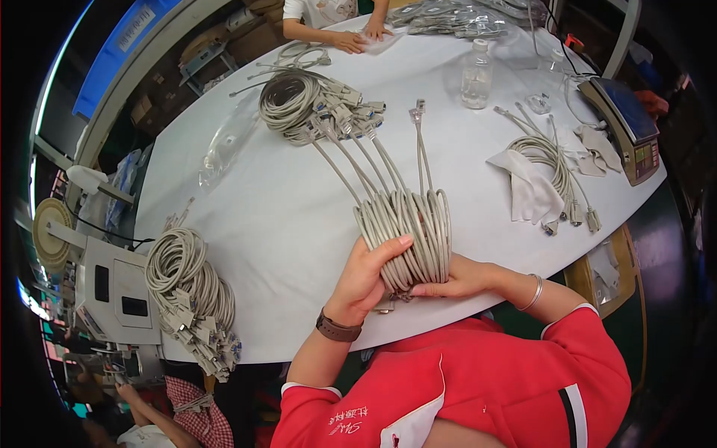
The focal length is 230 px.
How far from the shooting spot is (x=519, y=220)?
361 millimetres

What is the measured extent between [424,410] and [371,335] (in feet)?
0.73

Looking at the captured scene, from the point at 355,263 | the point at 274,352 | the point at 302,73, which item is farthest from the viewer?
the point at 302,73

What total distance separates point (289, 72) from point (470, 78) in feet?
1.39

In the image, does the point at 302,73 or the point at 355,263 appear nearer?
the point at 355,263

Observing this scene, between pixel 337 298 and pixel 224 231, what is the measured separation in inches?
16.74

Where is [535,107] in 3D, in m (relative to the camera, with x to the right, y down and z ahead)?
(0.430, -0.294, 0.415)

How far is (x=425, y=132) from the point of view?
445 millimetres

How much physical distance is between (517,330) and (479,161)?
2.506 feet

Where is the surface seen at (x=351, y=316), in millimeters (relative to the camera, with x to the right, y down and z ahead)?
(-19, 118, 271)

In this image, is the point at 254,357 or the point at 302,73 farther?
the point at 302,73

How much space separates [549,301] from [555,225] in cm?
15.5

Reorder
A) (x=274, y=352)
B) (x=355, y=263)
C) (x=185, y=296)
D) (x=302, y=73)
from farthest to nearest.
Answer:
(x=302, y=73) > (x=274, y=352) > (x=185, y=296) > (x=355, y=263)

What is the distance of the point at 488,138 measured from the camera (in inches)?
16.68

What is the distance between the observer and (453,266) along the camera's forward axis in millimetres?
289

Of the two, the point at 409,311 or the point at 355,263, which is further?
the point at 409,311

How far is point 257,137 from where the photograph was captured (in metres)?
0.56

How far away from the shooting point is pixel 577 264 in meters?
0.71

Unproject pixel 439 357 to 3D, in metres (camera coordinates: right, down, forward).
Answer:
(0.082, 0.155, 0.222)

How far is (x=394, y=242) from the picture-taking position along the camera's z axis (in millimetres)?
256

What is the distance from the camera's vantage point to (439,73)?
50.0 centimetres

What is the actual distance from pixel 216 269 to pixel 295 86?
0.52 metres

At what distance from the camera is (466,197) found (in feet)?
1.29
